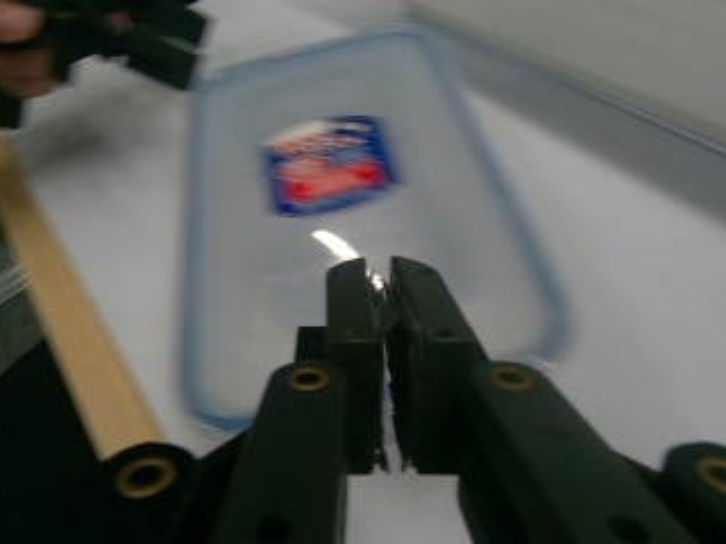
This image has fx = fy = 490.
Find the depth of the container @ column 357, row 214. around 0.276 m
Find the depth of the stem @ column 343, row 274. not in frame
